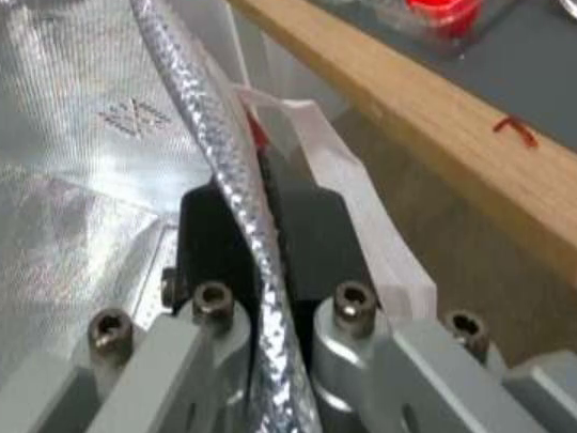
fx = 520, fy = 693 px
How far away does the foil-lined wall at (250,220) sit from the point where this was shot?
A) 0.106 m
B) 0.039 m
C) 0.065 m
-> A
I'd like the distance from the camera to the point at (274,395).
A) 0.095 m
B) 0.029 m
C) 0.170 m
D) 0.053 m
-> A
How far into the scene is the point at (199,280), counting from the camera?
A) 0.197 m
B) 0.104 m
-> B
